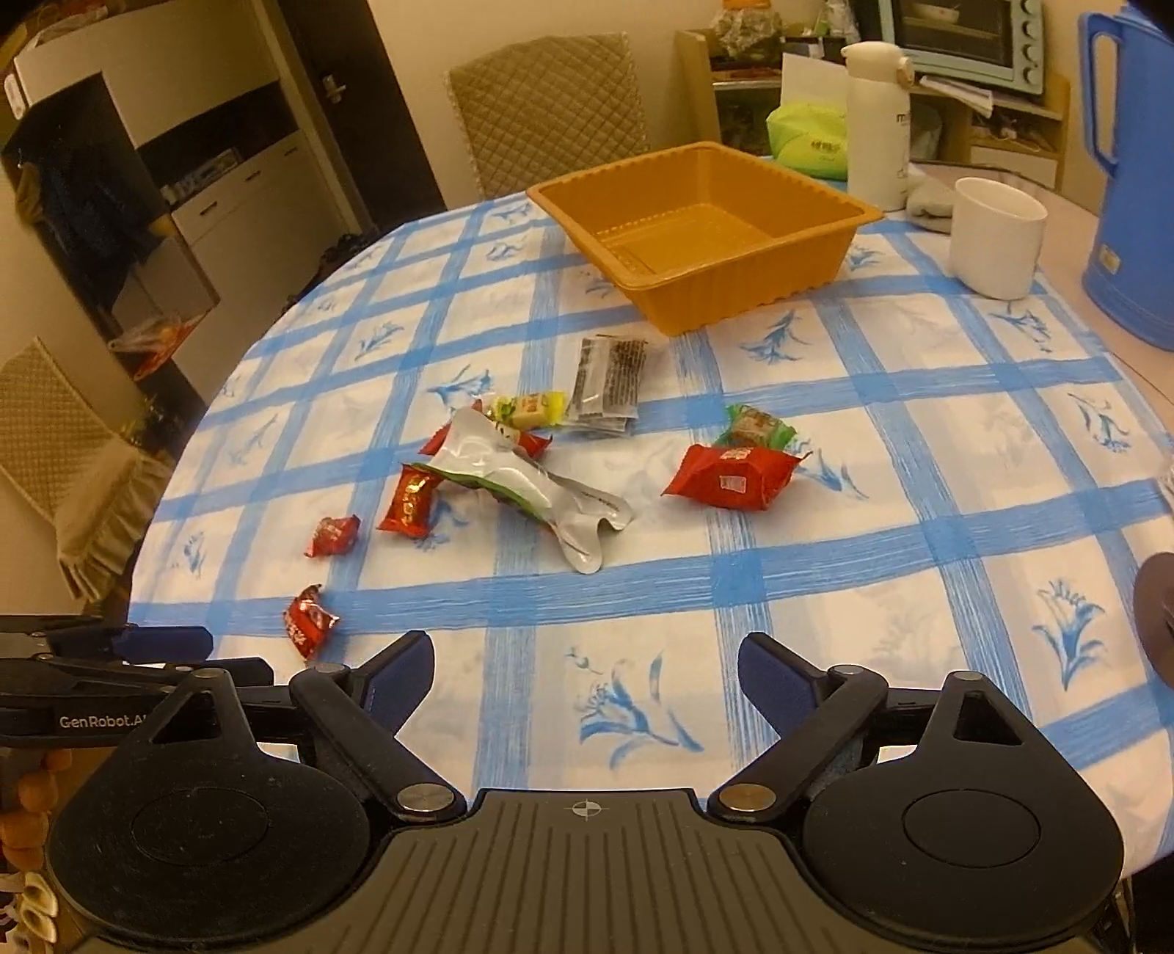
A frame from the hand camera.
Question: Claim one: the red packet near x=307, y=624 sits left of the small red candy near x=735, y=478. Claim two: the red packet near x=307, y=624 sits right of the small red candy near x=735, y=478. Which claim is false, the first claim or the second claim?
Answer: the second claim

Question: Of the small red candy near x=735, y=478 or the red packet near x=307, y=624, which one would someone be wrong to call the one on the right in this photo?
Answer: the red packet

